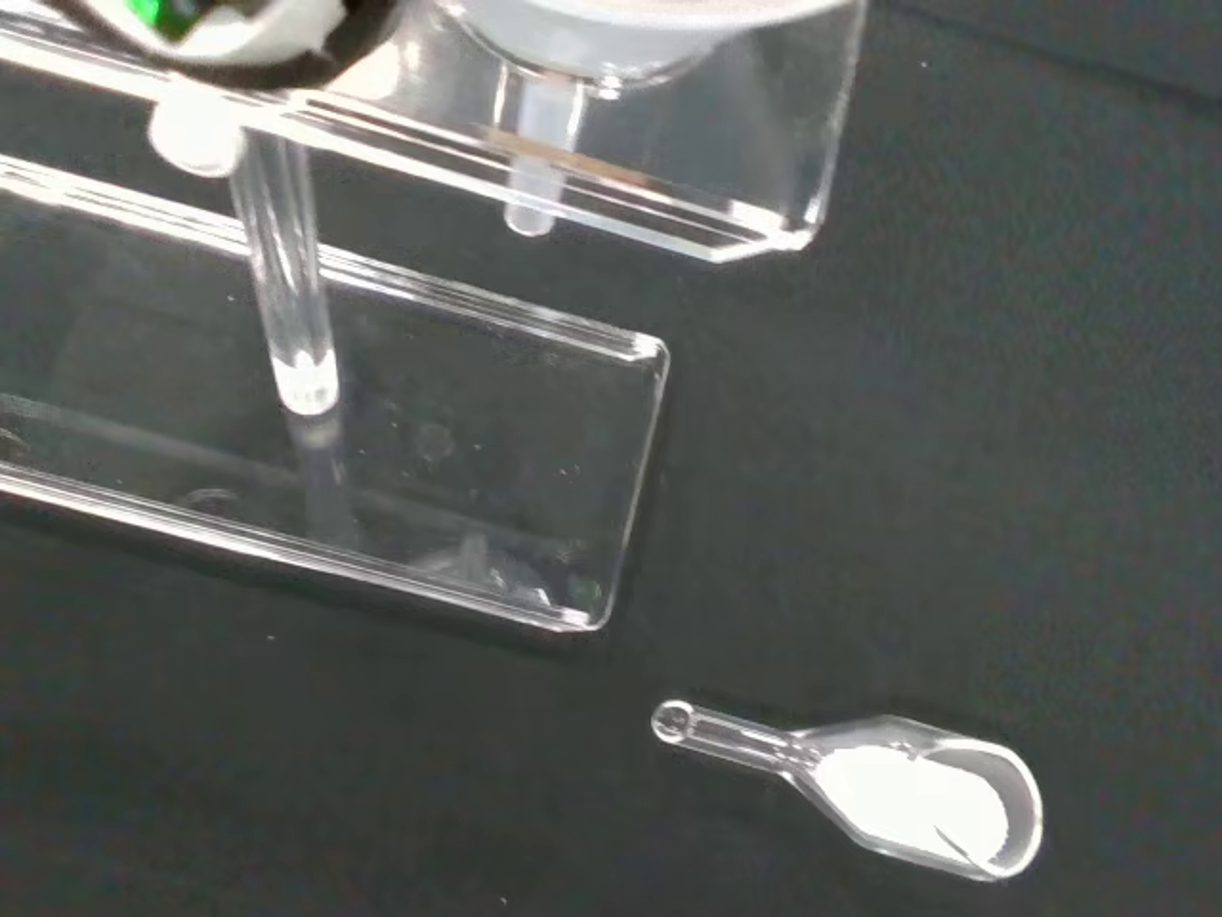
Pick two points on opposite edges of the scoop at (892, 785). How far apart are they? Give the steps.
Physical span ≈ 10.9 cm
Endpoints: (651, 717), (1044, 829)
Span in pixels = √((1044 − 651)² + (829 − 717)²) = 409 px
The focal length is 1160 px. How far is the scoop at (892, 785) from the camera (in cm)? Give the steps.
Depth = focal length × physical span ÷ span in pixels = 1160 × 10.9 ÷ 409 = 30.9 cm
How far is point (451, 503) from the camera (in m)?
0.337
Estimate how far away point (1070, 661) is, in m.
0.351
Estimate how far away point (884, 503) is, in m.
0.362
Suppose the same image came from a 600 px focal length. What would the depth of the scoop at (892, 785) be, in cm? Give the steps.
Depth = focal length × physical span ÷ span in pixels = 600 × 10.9 ÷ 409 = 16.0 cm
